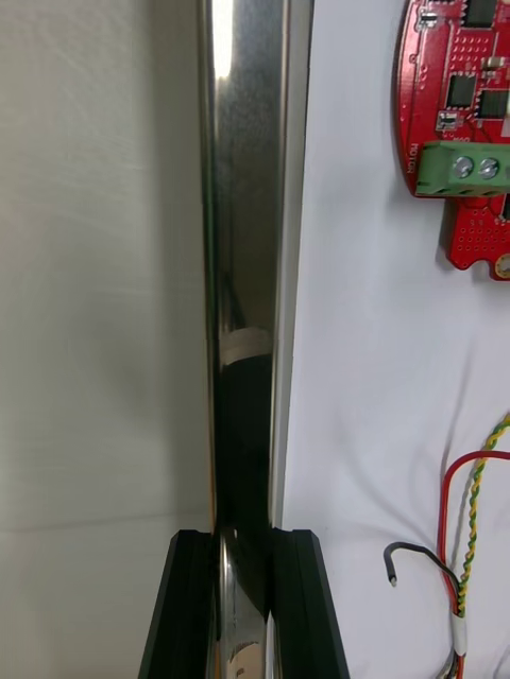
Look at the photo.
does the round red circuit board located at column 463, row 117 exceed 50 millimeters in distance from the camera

yes

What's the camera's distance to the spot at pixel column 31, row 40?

87 millimeters

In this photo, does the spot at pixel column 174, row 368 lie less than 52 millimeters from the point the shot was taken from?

no

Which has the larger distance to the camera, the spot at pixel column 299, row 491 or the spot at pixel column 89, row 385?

the spot at pixel column 299, row 491

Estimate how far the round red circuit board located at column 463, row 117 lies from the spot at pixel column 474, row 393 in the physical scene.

87 millimeters

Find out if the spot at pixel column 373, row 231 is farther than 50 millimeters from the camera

yes

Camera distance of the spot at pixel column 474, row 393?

143 millimeters

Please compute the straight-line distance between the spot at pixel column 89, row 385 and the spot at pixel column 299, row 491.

80 millimeters

